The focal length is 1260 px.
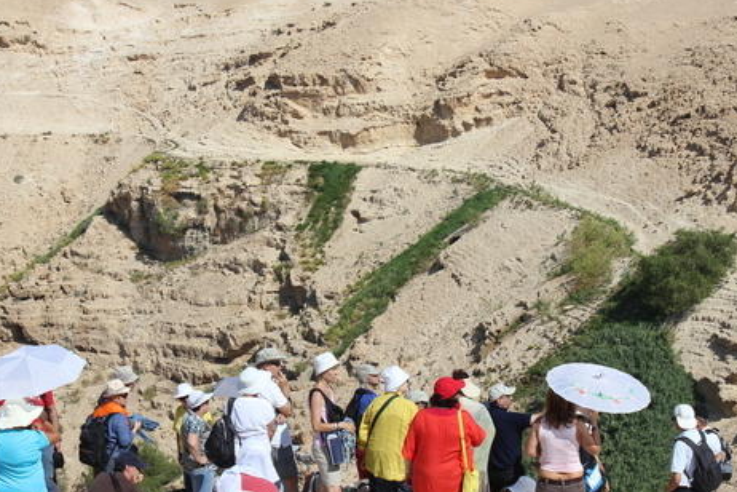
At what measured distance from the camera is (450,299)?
691 inches

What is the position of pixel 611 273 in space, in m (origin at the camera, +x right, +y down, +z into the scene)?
(3.08, 0.35, 15.94)

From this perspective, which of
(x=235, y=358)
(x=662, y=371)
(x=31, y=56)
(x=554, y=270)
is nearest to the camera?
(x=662, y=371)

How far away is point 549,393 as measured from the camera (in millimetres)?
8353

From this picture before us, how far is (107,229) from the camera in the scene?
23.9m

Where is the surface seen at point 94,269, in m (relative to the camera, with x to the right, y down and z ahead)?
(-4.99, 0.42, 23.01)

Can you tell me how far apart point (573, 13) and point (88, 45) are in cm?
1341

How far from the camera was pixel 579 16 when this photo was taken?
23.3 meters

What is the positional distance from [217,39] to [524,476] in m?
22.4

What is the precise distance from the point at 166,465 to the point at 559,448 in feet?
29.9

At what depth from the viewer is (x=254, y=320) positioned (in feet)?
65.7

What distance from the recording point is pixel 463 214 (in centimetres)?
1939

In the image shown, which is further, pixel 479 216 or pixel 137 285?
pixel 137 285

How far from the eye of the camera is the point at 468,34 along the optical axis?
2438cm

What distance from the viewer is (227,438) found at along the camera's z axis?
916cm

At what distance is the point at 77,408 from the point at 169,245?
3736 millimetres

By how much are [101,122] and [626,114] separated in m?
12.4

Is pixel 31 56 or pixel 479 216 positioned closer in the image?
pixel 479 216

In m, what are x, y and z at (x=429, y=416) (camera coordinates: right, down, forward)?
(0.40, 1.12, 8.25)

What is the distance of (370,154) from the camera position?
901 inches

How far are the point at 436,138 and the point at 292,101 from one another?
3.10m

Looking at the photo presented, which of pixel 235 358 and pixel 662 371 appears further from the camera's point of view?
pixel 235 358

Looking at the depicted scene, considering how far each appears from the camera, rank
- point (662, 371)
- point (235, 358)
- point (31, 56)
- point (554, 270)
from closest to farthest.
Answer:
point (662, 371), point (554, 270), point (235, 358), point (31, 56)
